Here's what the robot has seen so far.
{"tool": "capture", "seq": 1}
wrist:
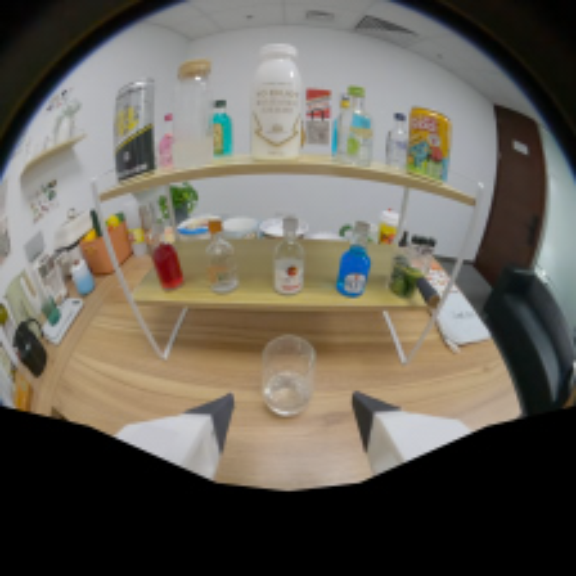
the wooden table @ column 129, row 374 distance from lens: 340 mm
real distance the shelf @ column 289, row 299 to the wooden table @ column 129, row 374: 356 mm
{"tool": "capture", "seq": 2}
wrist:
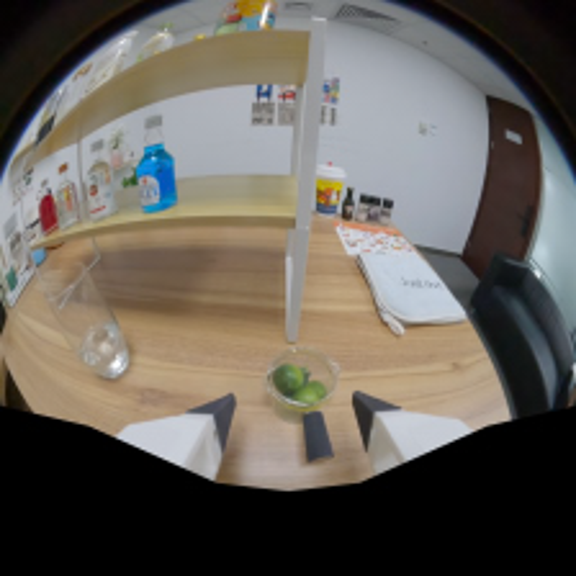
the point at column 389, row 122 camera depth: 1409 mm
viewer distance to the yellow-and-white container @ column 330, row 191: 559 mm
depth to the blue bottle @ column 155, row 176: 158 mm
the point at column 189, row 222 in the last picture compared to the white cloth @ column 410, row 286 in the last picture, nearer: the point at column 189, row 222 in the last picture
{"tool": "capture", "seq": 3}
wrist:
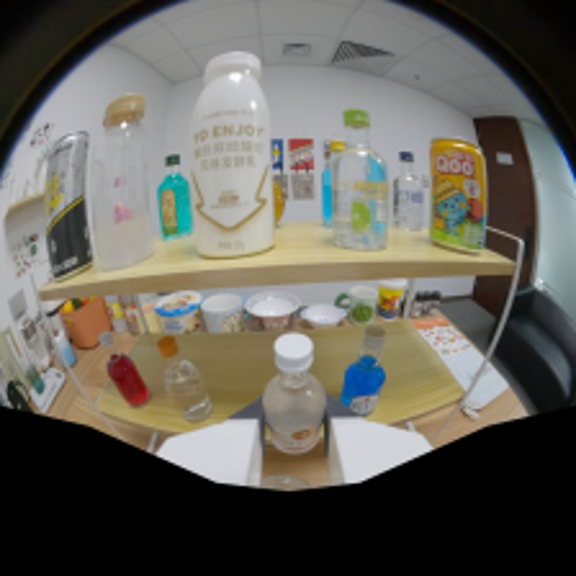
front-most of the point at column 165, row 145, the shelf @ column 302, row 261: the shelf @ column 302, row 261
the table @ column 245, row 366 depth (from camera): 282 mm
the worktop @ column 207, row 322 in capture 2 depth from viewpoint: 288 mm
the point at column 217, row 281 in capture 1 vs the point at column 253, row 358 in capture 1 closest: the point at column 217, row 281 in capture 1
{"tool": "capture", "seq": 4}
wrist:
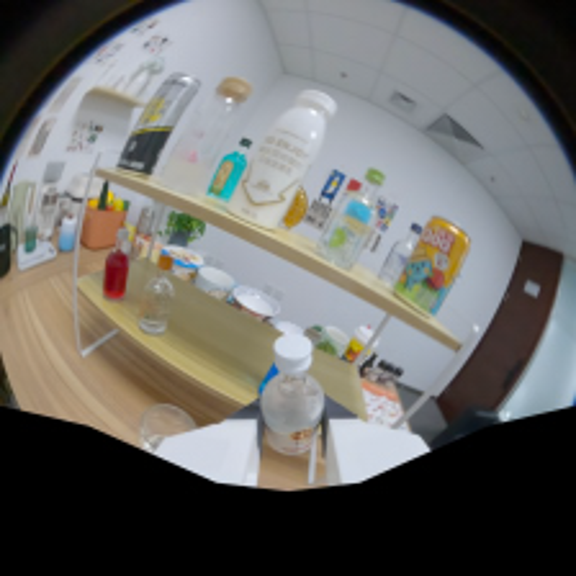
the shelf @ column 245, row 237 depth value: 169 mm
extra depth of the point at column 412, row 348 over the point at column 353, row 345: 1470 mm
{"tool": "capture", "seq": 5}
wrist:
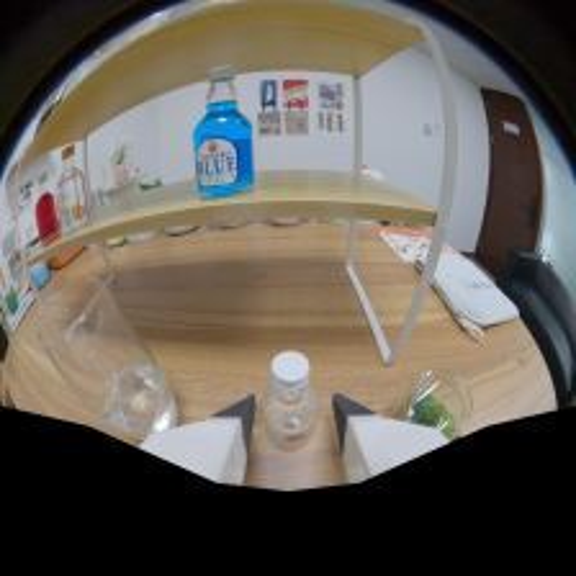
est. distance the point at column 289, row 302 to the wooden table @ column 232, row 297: 81 mm
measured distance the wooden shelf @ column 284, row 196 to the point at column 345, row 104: 1983 mm
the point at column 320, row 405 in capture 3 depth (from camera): 99 mm
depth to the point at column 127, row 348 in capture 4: 357 mm
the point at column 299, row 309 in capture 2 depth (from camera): 234 mm
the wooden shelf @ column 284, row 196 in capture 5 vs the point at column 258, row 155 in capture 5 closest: the wooden shelf @ column 284, row 196 in capture 5
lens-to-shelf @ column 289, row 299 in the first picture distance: 292 mm
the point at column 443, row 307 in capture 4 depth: 1973 mm
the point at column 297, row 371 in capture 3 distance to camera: 86 mm
